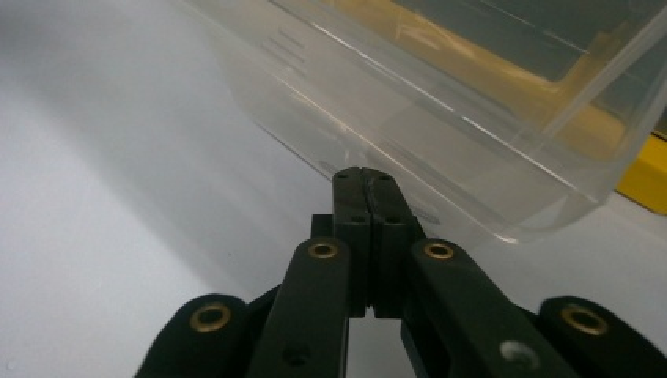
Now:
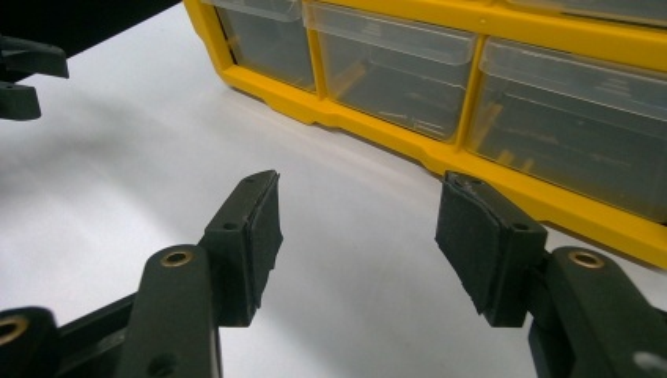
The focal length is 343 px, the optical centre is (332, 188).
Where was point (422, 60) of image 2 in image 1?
out of view
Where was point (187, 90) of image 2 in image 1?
out of view
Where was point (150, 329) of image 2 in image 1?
on the gripper
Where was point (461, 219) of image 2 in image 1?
on the gripper
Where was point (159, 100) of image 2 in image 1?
out of view
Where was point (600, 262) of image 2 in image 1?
on the gripper
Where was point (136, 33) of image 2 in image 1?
out of view
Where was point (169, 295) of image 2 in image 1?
on the gripper
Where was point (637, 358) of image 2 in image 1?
on the gripper
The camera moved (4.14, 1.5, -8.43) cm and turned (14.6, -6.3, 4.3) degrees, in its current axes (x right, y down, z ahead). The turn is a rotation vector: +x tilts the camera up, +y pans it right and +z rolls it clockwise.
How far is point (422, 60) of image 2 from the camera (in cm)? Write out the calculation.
In image 1: out of view, so can't triangulate
Depth ≈ 20.3 cm
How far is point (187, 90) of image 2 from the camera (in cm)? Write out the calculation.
In image 1: out of view, so can't triangulate
Depth ≈ 37.1 cm
